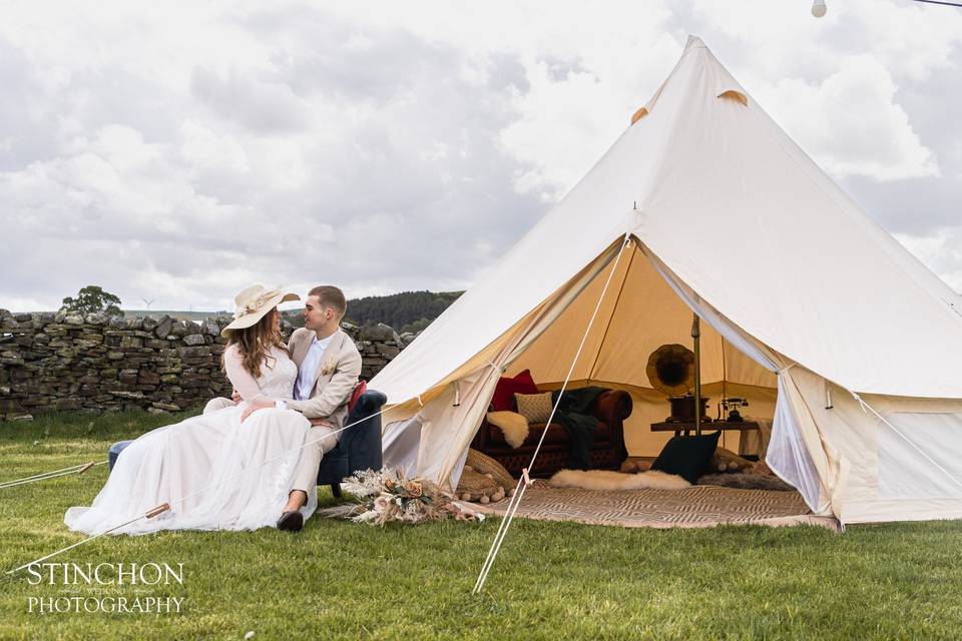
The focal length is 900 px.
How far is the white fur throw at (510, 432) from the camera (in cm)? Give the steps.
Edge pixels: (490, 412), (520, 447)
True span ≈ 29.9 cm
Span in the image = sqrt((520 - 490)^2 + (447 - 412)^2) = 46 px
Distance = focal length * true span / span in the image = 900 * 29.9 / 46 = 585.0 cm
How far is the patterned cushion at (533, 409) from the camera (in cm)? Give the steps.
Edge pixels: (516, 407), (553, 407)
True span ≈ 26.2 cm
Span in the image = 553 - 516 = 37 px
Distance = focal length * true span / span in the image = 900 * 26.2 / 37 = 637.3 cm
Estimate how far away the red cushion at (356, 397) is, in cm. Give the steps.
Edge pixels: (366, 381), (347, 409)
True span ≈ 16.1 cm
Span in the image = sqrt((366 - 347)^2 + (409 - 381)^2) = 34 px
Distance = focal length * true span / span in the image = 900 * 16.1 / 34 = 426.2 cm
